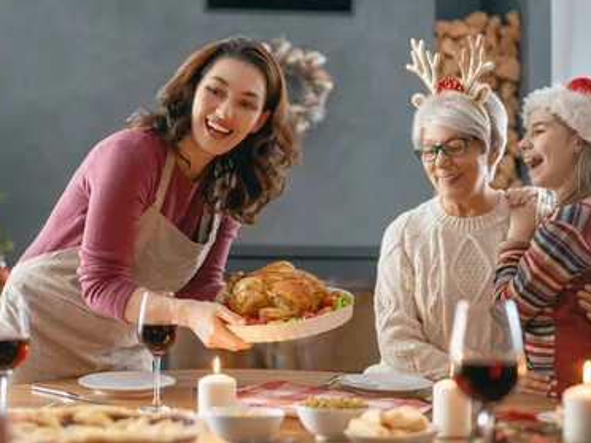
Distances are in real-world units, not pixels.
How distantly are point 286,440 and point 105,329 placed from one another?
115 centimetres

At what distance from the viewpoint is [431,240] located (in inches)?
111

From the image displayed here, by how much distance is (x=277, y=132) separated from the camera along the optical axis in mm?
2608

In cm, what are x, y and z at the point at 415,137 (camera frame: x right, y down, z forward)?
(33, -23, 281)

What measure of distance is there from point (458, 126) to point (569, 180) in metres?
0.32

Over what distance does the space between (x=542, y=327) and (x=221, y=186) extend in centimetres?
87

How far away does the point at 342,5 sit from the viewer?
499 centimetres

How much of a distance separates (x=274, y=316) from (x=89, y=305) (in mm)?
449

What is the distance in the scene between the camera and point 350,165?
191 inches

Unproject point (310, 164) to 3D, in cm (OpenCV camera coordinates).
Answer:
(7, -27, 481)

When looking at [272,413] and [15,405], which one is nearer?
[272,413]

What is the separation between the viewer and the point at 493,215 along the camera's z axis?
279 centimetres

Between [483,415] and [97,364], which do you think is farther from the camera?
[97,364]

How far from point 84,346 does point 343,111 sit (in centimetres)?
267

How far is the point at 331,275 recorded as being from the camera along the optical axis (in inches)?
188

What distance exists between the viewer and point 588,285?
2.49 m

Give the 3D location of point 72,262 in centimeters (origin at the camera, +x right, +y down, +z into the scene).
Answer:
(-55, 10, 244)

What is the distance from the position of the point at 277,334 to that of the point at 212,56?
0.80 m

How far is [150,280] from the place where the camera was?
247 cm

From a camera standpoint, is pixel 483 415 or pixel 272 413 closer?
pixel 483 415

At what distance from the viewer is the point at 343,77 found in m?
4.87

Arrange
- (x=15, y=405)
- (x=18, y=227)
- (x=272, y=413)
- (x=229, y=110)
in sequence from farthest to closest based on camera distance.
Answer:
1. (x=18, y=227)
2. (x=229, y=110)
3. (x=15, y=405)
4. (x=272, y=413)

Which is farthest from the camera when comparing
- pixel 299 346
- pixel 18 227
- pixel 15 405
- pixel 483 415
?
pixel 18 227
